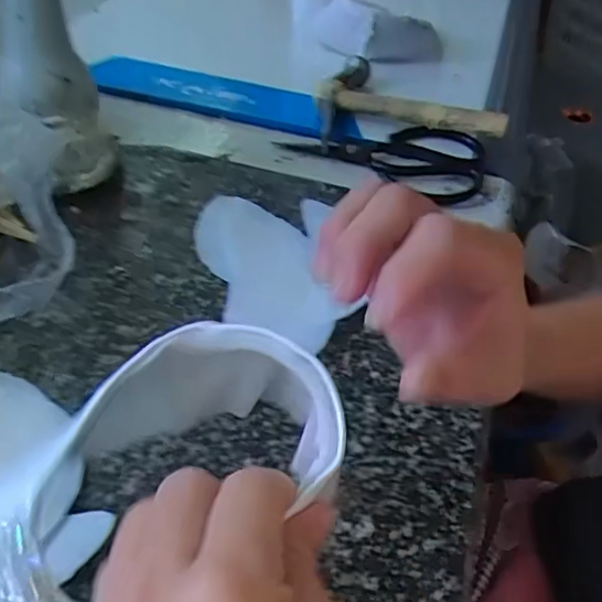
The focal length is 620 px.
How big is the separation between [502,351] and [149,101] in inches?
19.66

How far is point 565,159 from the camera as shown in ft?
3.293

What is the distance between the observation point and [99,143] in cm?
46.8

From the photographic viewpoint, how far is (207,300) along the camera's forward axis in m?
0.414

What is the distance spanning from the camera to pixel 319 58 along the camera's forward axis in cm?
70.9

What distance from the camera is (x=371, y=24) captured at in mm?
625

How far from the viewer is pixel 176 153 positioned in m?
0.526

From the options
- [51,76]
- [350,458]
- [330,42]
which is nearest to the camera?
[350,458]

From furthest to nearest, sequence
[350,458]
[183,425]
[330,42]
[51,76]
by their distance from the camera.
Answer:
[330,42], [51,76], [350,458], [183,425]

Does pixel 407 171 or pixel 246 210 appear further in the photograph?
pixel 407 171

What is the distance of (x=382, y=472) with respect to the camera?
33.6 cm

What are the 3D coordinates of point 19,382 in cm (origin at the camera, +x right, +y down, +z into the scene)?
(-16.3, 4.7, 35.8)

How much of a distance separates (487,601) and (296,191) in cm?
31.6

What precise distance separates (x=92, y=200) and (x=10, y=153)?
0.075m

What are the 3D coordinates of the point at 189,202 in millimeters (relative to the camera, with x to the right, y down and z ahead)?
(-88, -77, 485)

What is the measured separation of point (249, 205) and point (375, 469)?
8.95 inches

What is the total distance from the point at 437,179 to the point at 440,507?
0.305 metres

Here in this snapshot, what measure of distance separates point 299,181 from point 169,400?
30.7 cm

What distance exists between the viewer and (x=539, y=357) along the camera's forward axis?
27.2 centimetres

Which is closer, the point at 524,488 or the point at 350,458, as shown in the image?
the point at 350,458

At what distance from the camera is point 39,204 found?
0.420 m

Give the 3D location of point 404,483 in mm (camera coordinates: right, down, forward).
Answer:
(55, 98, 332)
